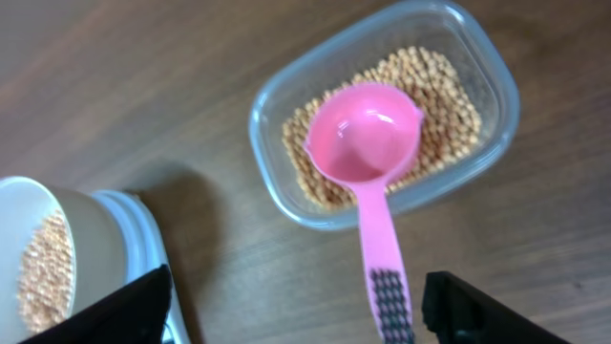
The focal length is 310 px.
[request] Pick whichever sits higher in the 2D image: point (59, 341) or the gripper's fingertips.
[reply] the gripper's fingertips
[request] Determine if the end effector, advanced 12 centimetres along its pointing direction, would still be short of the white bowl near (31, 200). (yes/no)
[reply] yes
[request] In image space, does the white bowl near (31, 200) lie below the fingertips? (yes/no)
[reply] no
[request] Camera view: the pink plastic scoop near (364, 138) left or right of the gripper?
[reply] right
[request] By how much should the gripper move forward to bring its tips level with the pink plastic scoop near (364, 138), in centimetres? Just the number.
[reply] 12.7
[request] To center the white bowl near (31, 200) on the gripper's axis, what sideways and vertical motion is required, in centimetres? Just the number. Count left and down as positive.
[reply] (27.1, 8.1)
